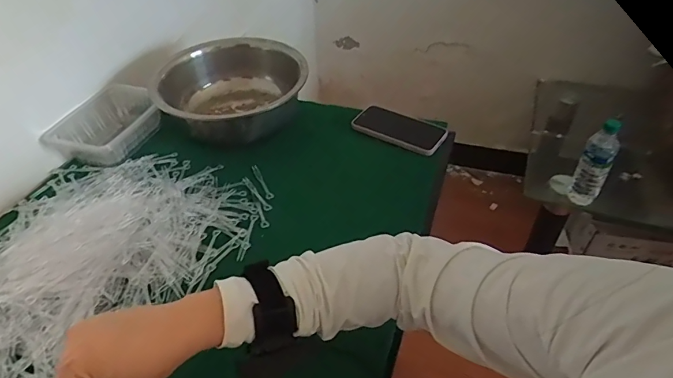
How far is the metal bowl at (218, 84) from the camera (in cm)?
80.3
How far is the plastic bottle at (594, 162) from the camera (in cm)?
101.4
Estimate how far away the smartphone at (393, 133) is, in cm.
77.6
